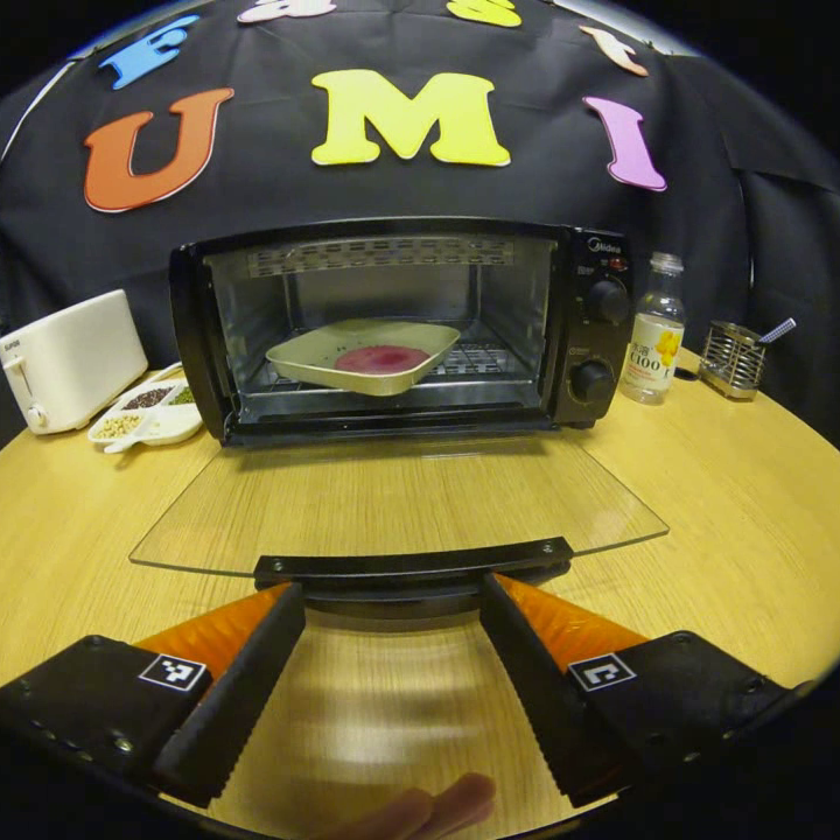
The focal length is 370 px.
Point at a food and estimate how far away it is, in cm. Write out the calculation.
Position in the image: (384, 357)
Opposite edges: (336, 359), (426, 359)
Apparent size = 426 - 336 = 90 px
Actual size ~ 8.0 cm
Distance from the camera = focal length * actual size / apparent size = 370 * 8.0 / 90 = 32.9 cm
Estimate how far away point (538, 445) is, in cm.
31.4
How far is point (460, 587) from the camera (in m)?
0.157
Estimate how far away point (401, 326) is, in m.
0.386
